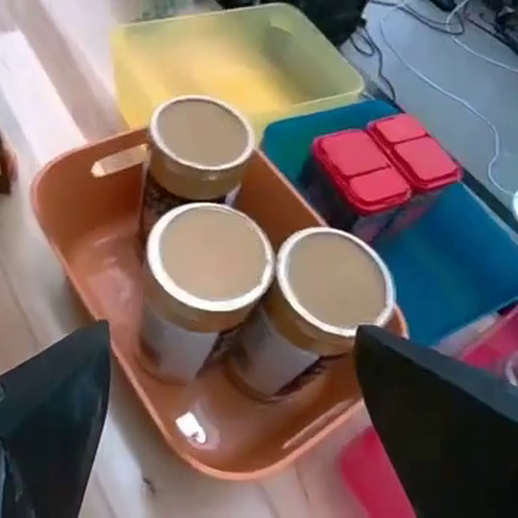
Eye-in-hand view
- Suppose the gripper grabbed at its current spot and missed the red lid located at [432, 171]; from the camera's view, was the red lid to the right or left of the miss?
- Right.
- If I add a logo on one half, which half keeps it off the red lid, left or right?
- Left.
